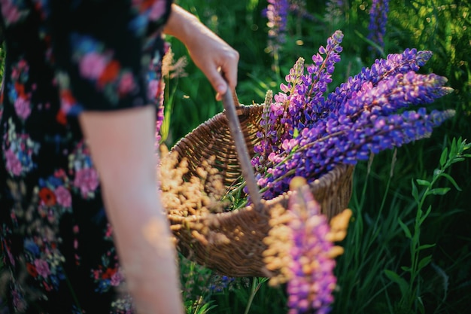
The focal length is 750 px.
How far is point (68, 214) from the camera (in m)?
1.189
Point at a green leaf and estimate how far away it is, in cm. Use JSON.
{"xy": [397, 281], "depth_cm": 161.1}
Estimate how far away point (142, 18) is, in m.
1.000
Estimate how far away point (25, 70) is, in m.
1.152
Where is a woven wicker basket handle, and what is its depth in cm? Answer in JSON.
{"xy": [241, 147], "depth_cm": 129.4}
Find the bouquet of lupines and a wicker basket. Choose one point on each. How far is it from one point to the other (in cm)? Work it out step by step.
Bouquet of lupines: pixel (342, 115), depth ~ 138.0 cm
Wicker basket: pixel (247, 217), depth ~ 124.9 cm
Gap in the image plane ~ 24.9 cm
Depth gap = 138.0 - 124.9 = 13.1 cm
Distance = sqrt(gap in the image plane**2 + depth gap**2) = sqrt(24.9**2 + 13.1**2) = 28.1 cm
